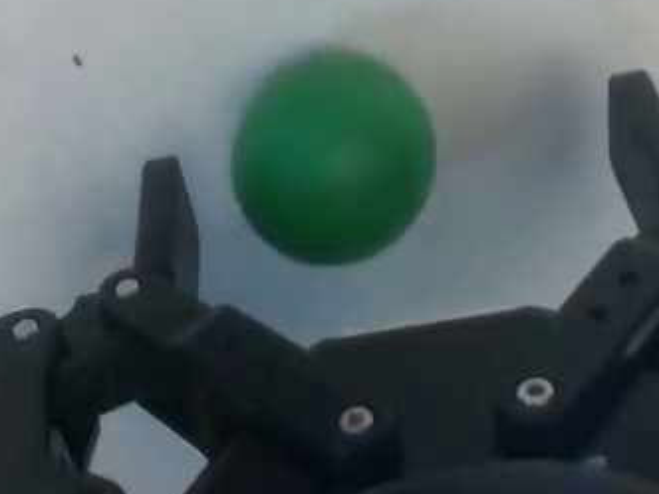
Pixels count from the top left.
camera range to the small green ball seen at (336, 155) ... 234 mm
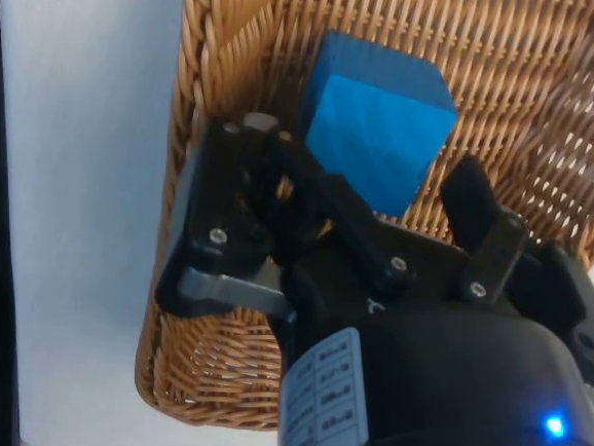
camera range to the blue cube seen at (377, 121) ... 226 mm
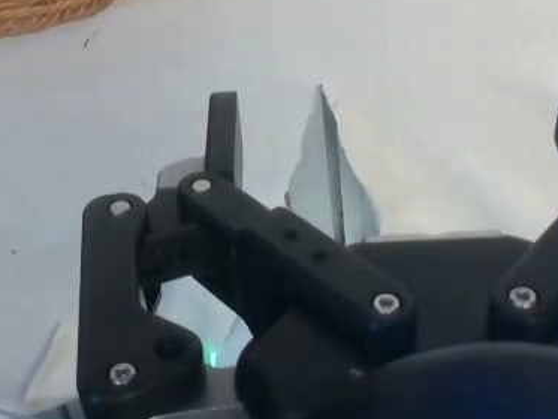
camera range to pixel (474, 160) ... 670 mm
